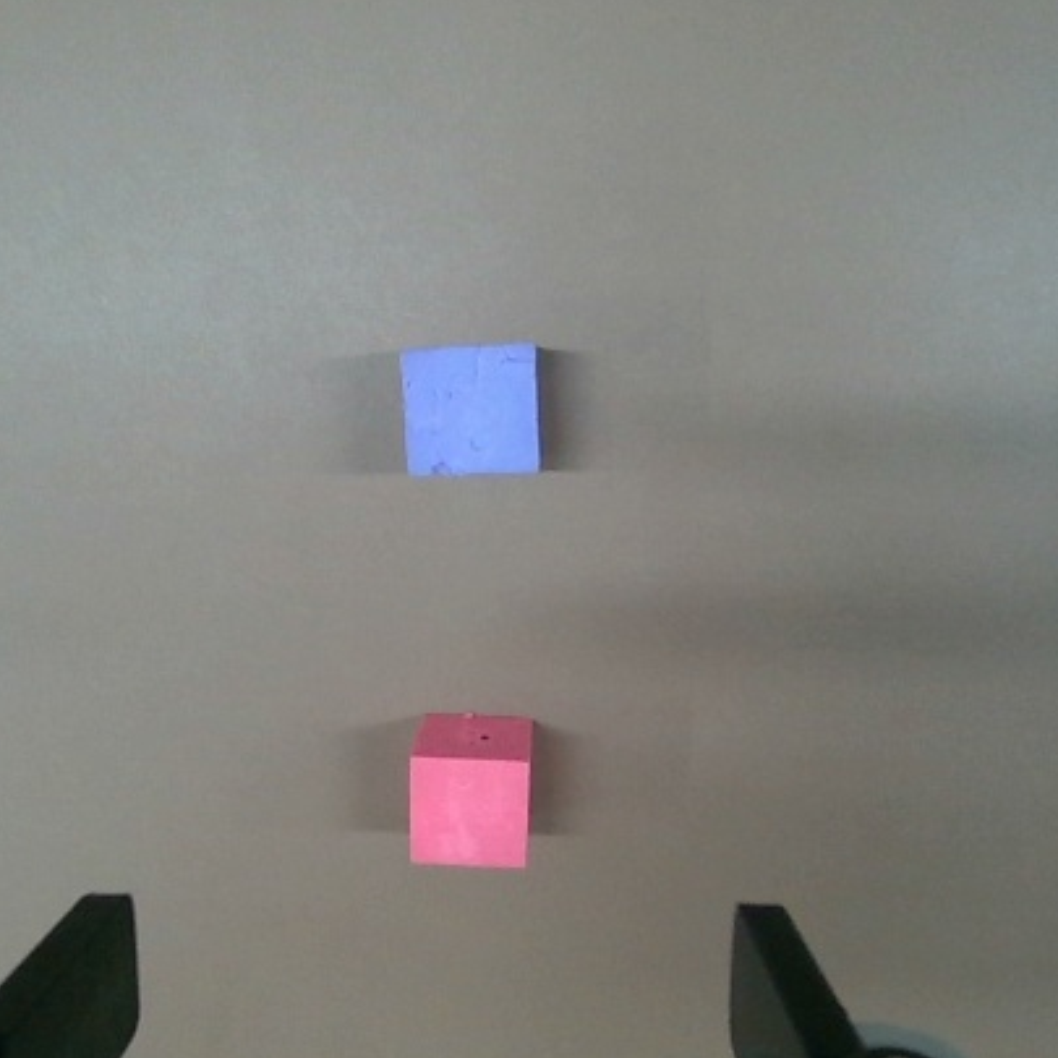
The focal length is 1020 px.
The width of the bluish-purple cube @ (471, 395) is 6.0 cm.
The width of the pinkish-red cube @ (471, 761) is 5.9 cm.
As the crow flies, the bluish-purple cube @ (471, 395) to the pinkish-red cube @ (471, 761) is 18.1 cm.
